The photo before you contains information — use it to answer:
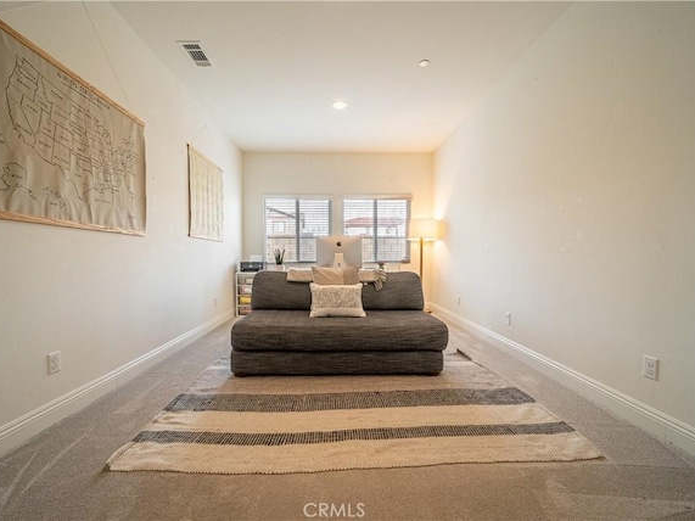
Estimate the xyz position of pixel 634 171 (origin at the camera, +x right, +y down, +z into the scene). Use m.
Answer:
(1.56, -0.49, 1.79)

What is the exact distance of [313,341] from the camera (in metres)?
2.27

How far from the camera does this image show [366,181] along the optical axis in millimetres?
5361

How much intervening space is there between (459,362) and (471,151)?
2.53 metres

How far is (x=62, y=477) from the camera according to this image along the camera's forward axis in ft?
4.07

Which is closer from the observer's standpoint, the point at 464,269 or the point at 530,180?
the point at 530,180

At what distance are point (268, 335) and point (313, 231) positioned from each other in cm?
331

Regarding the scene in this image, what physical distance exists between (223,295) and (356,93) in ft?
9.92

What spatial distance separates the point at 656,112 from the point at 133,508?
2.93 metres

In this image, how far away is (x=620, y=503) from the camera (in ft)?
4.01

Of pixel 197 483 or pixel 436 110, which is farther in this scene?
pixel 436 110

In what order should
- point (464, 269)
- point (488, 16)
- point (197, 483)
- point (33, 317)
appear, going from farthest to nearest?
point (464, 269), point (488, 16), point (33, 317), point (197, 483)

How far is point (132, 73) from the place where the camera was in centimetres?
230

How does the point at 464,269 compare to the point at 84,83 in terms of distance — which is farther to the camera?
the point at 464,269

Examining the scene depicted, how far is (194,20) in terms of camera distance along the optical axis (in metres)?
2.20

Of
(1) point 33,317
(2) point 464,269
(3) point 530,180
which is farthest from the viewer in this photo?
(2) point 464,269

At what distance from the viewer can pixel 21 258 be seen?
1.47 meters

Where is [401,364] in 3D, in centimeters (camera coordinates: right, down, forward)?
(39, 77, 234)

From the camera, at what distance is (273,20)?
223cm

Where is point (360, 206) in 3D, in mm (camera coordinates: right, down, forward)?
(212, -930, 5415)

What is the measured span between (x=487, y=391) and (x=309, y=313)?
1.46 m

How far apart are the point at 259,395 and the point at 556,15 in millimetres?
3316

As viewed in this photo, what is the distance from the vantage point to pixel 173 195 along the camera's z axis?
291cm
